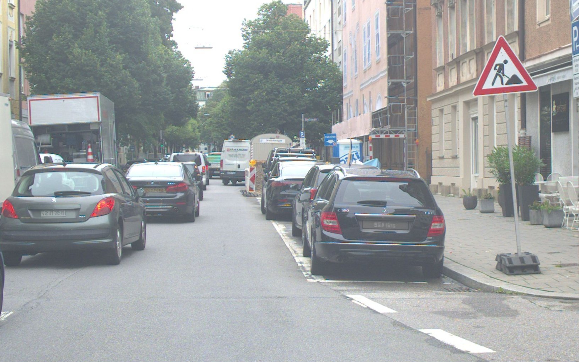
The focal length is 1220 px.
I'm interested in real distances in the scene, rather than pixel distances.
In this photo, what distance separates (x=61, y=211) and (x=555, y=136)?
681 inches

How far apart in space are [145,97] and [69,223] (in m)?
43.7

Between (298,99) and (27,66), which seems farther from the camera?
(298,99)

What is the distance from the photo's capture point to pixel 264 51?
249 ft

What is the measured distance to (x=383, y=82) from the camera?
55728 mm

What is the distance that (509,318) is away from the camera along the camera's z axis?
11.8 meters

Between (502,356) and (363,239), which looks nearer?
(502,356)

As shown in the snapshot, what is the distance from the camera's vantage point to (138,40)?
6148 centimetres

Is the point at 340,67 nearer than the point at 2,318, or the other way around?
the point at 2,318

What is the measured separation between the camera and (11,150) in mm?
24655

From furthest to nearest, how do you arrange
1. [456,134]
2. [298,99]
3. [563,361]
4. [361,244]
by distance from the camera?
[298,99], [456,134], [361,244], [563,361]

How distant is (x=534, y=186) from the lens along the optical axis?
1030 inches

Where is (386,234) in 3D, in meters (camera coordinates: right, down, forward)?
(1.23, 0.67, 15.52)

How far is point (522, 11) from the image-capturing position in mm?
34428

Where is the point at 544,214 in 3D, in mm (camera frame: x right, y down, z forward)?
(5165, 669, 24668)

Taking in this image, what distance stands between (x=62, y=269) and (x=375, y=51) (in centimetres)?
4342

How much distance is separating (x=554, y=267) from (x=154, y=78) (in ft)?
154

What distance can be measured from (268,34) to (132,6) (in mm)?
18023

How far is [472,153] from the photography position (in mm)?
41479

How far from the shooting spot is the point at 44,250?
55.7ft

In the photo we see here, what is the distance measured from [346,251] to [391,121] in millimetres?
44734

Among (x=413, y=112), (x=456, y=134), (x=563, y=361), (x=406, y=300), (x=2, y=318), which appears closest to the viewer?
(x=563, y=361)

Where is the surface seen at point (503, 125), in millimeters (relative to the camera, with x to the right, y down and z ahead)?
(6532, -1692, 37184)
